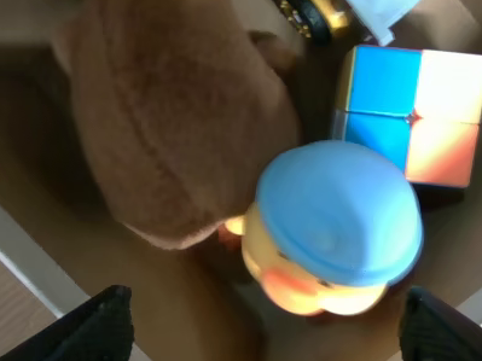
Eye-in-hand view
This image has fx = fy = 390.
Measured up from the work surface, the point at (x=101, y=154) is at 3 in.
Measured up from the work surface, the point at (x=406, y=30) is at 0 in.
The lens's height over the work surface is 8 in.
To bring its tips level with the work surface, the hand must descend 4 in.
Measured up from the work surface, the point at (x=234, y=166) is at 3 in.
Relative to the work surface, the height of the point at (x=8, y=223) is 4 in.
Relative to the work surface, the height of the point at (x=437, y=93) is 2 in.
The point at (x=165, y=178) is 3 in above the work surface.
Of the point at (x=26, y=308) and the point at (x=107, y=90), the point at (x=26, y=308) is lower.
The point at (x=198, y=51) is 3 in above the work surface.
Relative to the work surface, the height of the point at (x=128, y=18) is 3 in.
